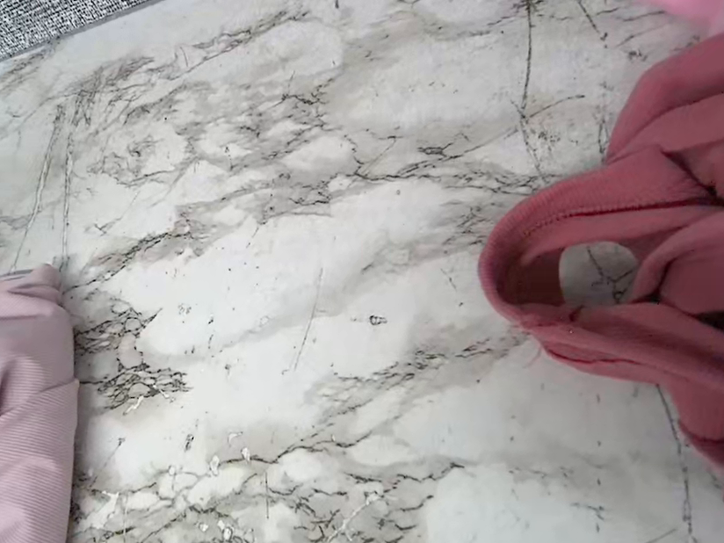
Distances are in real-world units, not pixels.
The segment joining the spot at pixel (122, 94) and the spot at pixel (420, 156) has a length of 27.2 cm.
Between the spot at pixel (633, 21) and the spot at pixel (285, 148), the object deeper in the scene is the spot at pixel (285, 148).
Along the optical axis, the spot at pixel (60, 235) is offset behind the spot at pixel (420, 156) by 9.0 cm.
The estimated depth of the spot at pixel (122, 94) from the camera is 45.8 cm.
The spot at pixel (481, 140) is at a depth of 31.5 cm.
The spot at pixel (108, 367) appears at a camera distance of 34.3 cm.
